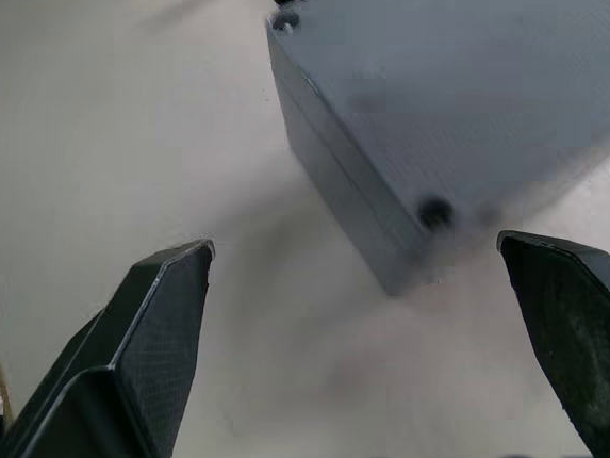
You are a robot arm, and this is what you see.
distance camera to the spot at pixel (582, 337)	71 millimetres
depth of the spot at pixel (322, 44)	98 millimetres
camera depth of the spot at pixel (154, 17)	182 millimetres
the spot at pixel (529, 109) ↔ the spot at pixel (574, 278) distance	37 millimetres
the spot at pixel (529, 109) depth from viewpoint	86 millimetres
